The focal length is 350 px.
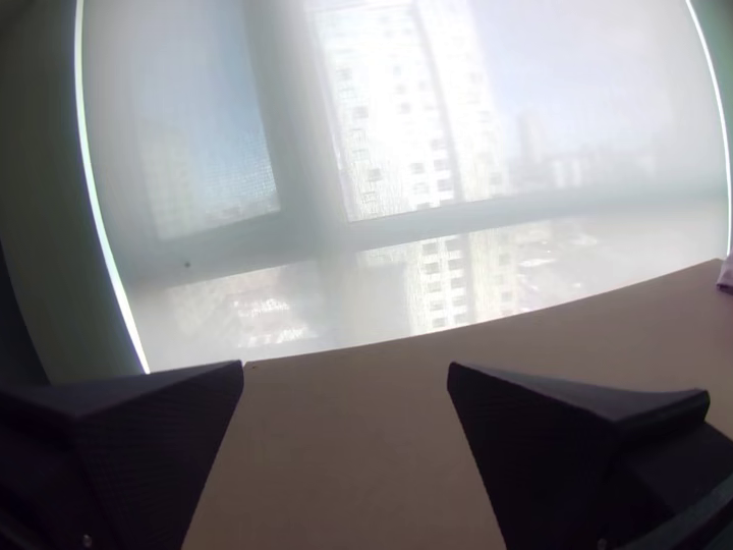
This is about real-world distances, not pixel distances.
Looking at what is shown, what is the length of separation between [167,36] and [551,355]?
1.00 m

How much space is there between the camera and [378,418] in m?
0.41

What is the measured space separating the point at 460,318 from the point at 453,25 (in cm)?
65.0

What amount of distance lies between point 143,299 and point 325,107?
0.62m

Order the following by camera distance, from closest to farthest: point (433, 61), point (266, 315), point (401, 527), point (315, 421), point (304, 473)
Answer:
point (401, 527) → point (304, 473) → point (315, 421) → point (433, 61) → point (266, 315)

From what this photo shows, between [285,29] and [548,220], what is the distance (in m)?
0.70

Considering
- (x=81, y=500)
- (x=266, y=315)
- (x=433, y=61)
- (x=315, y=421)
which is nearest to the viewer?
(x=81, y=500)

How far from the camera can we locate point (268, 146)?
66.0 cm

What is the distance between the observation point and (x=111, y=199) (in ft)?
2.21

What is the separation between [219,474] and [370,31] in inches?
31.84

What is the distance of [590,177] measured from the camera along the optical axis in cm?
68.0

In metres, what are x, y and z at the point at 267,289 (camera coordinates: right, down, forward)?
(-0.214, 0.032, 0.739)

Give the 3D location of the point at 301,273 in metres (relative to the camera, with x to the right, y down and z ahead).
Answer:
(-0.136, -0.003, 0.732)

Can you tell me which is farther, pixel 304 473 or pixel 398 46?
pixel 398 46

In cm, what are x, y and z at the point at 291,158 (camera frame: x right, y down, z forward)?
(-14.8, -23.6, 66.9)

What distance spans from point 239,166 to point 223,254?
0.631 feet

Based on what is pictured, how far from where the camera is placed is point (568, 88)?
0.63 metres

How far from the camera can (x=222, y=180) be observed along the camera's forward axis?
67.5cm

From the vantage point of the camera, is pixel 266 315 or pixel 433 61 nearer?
pixel 433 61

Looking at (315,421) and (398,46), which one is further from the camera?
(398,46)

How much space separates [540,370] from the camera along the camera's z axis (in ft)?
1.42

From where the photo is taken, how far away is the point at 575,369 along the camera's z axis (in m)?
0.41

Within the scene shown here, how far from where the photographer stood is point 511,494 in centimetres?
6.9
